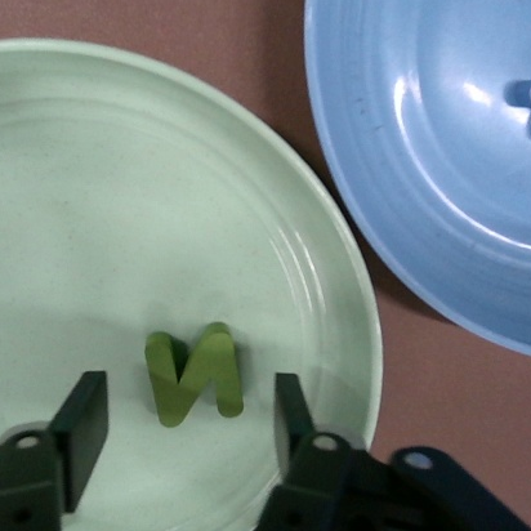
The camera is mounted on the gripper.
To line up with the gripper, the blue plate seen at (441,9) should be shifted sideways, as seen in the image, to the left.
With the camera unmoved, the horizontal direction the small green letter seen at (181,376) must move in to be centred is right.
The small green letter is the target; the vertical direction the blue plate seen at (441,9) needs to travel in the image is down.
